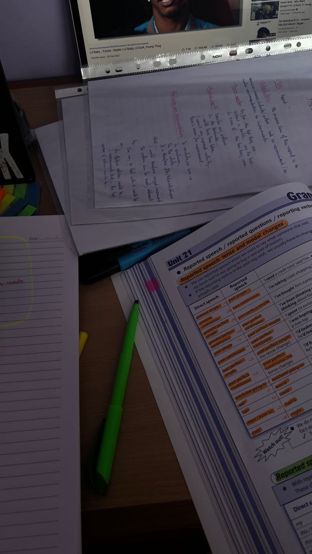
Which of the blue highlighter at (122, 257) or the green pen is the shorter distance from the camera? The green pen.
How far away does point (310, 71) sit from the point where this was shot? ~58.2 centimeters.
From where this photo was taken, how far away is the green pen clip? ~42.4 centimeters.
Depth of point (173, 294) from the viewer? ~48.1 centimeters.
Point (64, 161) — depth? ~54.9 centimeters.
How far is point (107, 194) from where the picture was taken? ~52.7 centimeters.
